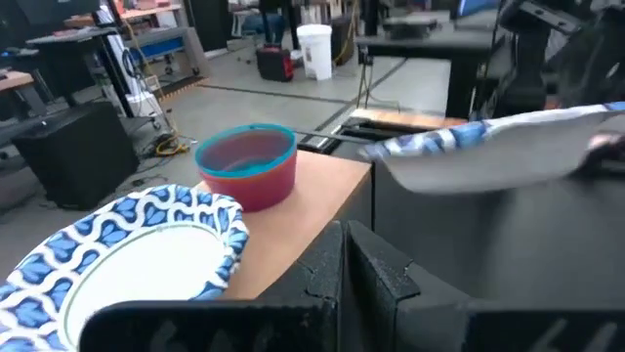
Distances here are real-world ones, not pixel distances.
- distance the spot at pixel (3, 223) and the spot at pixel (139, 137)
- 143 cm
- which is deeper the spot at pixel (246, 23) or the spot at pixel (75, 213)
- the spot at pixel (246, 23)
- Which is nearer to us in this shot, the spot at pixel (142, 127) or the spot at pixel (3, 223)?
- the spot at pixel (3, 223)
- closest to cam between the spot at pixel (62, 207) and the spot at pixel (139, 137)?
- the spot at pixel (62, 207)
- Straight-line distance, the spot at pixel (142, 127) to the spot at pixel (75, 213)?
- 153 cm
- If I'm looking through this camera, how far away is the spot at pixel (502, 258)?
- 46 cm
